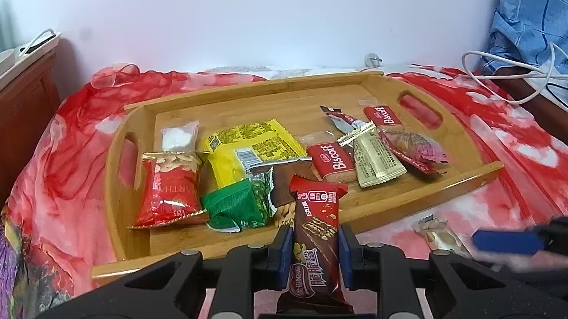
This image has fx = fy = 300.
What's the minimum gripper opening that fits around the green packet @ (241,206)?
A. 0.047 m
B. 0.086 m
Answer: A
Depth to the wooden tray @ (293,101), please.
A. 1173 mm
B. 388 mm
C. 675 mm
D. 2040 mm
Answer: B
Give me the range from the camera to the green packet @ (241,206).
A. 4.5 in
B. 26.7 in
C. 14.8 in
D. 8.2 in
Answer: D
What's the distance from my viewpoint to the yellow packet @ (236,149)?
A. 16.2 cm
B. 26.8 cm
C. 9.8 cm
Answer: B
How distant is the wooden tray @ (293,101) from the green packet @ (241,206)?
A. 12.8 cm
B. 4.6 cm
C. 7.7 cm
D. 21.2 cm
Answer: D
